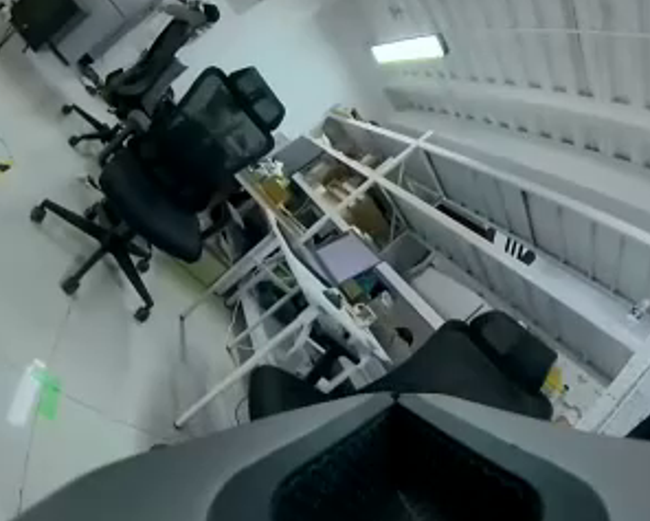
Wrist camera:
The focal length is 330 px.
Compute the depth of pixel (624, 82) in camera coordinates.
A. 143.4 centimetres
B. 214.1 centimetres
A.
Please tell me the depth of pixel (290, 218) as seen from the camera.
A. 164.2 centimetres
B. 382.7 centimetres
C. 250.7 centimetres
C.
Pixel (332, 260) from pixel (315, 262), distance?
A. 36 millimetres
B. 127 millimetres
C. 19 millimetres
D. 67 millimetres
B.
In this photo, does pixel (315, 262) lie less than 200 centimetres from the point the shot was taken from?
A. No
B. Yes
B.
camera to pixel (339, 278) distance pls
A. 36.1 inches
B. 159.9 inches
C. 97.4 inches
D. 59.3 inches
D.
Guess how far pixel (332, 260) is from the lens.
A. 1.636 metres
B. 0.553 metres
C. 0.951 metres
A.
